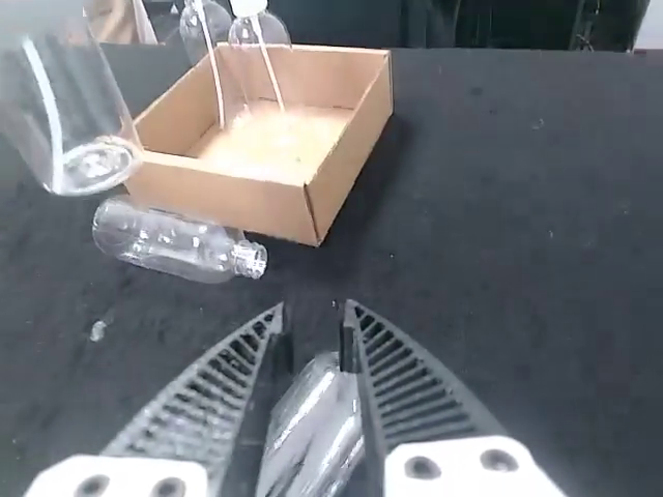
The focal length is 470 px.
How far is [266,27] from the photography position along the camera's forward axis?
0.294m

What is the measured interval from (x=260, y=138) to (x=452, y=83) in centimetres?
15.6

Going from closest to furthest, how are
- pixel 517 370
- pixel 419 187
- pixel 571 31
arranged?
pixel 517 370 → pixel 419 187 → pixel 571 31

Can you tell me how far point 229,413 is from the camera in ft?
0.299

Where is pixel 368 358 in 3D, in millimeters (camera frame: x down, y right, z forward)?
(25, 6, 107)

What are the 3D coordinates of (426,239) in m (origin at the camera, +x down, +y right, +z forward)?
(-0.005, 0.050, 0.270)

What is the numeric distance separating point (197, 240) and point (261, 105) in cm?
16.3

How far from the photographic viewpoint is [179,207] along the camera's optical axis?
0.308 m

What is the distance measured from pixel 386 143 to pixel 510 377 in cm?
18.5

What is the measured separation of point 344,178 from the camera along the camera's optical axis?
28.9 centimetres

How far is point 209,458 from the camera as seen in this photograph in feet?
0.265

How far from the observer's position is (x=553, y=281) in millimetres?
240

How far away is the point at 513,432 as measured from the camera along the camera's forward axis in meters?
0.196

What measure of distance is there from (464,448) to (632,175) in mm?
261

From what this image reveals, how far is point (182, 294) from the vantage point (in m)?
0.272

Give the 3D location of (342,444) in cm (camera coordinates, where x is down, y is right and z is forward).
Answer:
(8.0, 0.1, 19.2)

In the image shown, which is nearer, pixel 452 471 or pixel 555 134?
pixel 452 471

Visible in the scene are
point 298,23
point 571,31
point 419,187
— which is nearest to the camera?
point 419,187

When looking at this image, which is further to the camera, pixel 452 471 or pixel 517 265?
pixel 517 265

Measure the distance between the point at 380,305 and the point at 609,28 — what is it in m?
1.442

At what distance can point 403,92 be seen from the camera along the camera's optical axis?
369 mm

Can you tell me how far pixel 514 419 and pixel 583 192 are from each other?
14.7cm

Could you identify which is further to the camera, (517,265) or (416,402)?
(517,265)
